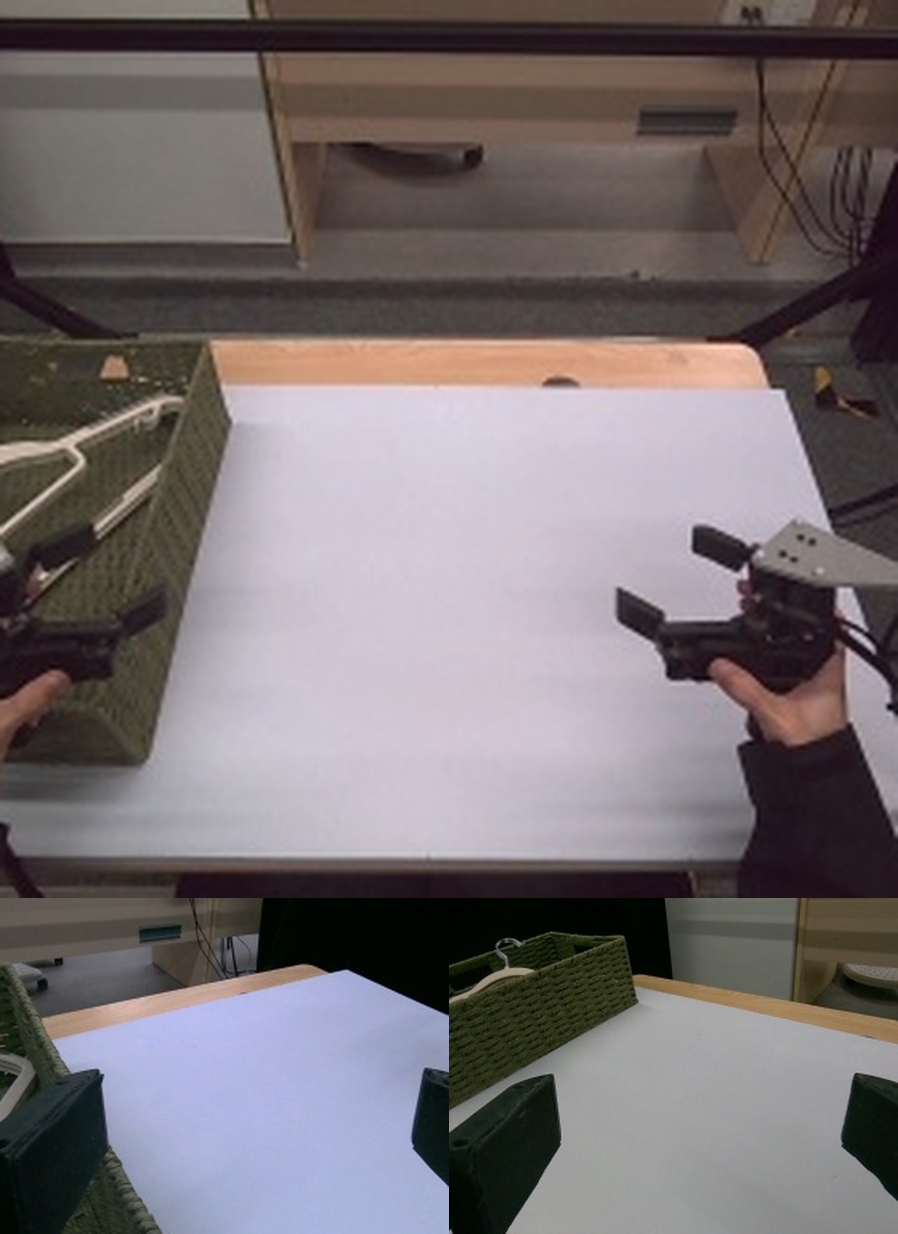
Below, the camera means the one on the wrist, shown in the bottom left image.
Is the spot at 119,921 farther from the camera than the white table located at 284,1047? yes
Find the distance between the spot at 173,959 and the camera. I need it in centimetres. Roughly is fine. 204cm
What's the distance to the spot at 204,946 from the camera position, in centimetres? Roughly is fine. 176cm
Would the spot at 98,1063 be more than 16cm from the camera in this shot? yes
